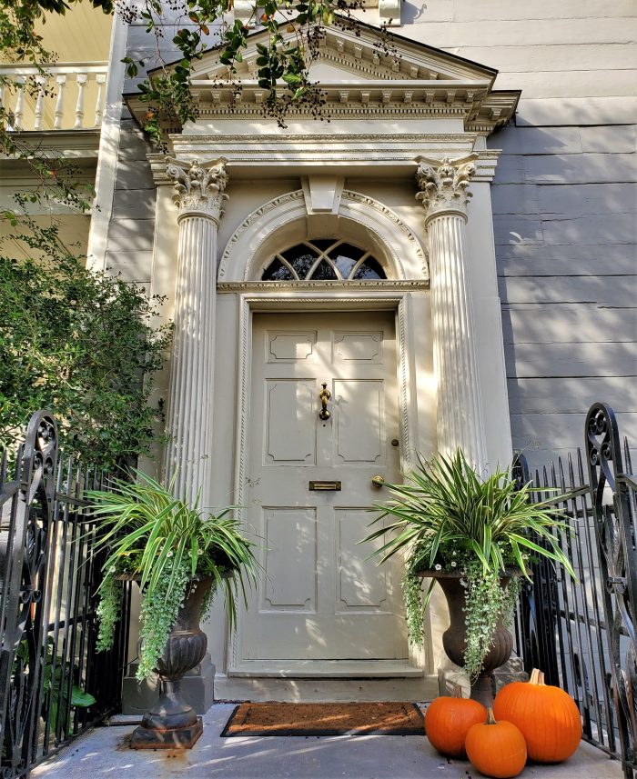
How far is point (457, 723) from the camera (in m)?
2.895
